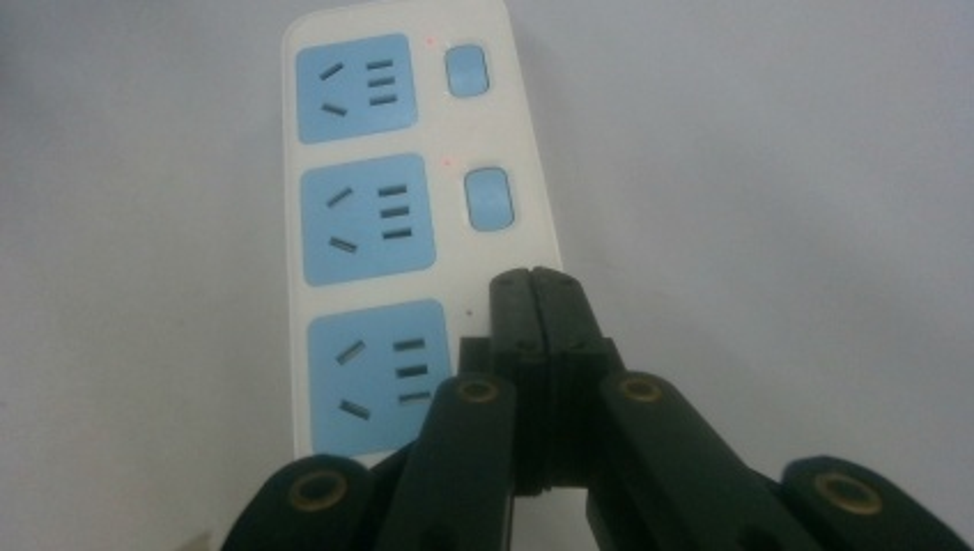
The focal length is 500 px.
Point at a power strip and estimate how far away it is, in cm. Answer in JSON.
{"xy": [421, 212], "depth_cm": 13.1}
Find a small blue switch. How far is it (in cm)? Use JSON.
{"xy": [467, 79], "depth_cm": 14.4}
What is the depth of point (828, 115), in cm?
16.8
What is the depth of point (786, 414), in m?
0.141
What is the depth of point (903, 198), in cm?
15.8
